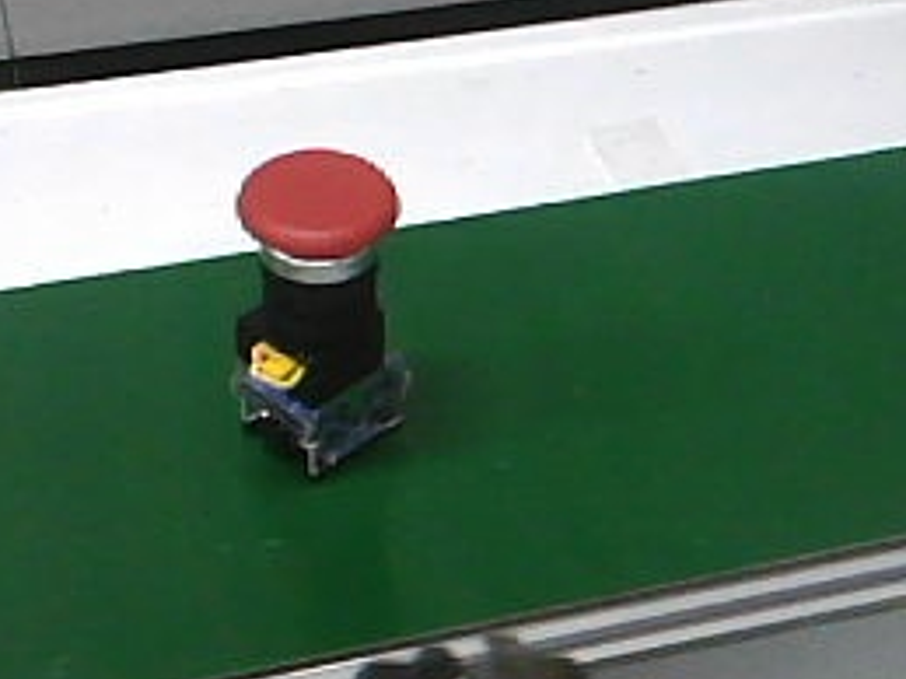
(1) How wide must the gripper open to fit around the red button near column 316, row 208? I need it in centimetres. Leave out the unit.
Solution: 3.6
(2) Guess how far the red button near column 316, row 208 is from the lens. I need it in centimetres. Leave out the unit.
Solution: 38.8
